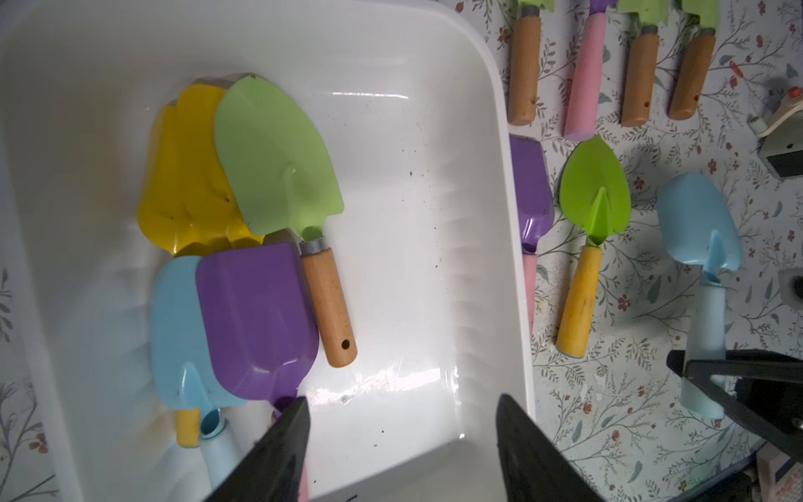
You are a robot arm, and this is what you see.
Say left or right: where is the light blue shovel seen at (694,222) relative to the gripper in the picture?
right

Does the light blue shovel seen at (694,222) appear to the left or to the right of the white storage box seen at (413,217) in the frame?
right

To get to the light blue shovel seen at (694,222), does the purple shovel seen at (256,321) need to travel up or down in the frame?
up

